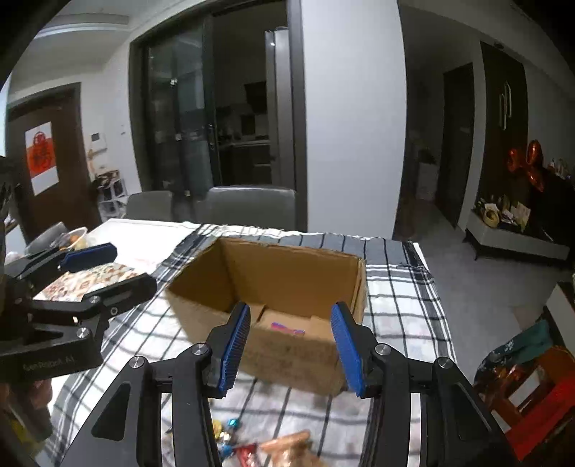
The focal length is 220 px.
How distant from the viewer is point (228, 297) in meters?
0.401

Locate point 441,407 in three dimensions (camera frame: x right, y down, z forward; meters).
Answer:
(0.050, 0.053, 0.046)

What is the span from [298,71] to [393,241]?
112.3cm

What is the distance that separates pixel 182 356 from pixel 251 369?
0.239 meters

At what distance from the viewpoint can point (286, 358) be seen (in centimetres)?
22.0

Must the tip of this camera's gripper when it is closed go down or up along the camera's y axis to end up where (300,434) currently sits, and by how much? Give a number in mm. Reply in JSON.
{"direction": "down", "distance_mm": 186}

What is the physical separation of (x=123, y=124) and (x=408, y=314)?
243.1 cm

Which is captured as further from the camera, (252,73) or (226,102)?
(226,102)

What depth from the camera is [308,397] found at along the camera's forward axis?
0.868 feet

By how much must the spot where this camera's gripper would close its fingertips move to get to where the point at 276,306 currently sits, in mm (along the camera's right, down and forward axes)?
(-28, 73, 270)

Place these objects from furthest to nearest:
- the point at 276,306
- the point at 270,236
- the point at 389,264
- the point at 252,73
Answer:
1. the point at 252,73
2. the point at 270,236
3. the point at 389,264
4. the point at 276,306

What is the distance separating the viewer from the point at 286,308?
392 millimetres

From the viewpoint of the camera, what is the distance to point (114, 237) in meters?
0.734

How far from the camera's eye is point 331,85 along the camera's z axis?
1.011 m

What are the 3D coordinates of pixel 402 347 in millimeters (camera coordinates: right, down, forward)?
(191, 172, 318)

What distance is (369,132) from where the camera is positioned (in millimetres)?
1108

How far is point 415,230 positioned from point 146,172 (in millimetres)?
2848

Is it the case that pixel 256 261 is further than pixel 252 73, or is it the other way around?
pixel 252 73

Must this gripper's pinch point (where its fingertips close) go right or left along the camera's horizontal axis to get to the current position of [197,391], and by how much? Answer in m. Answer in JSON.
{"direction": "left", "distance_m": 0.032}

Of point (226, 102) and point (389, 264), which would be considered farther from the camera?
point (226, 102)

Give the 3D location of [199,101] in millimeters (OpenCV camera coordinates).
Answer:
(-695, -1112, 1311)

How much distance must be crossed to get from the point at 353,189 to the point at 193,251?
1.060 metres

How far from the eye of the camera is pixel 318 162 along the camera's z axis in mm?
1294

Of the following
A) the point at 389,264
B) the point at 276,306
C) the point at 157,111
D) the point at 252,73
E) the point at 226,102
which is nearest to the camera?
the point at 276,306

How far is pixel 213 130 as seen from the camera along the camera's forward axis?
141.1cm

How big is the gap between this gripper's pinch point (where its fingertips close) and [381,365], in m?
0.068

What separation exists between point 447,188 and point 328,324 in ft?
10.160
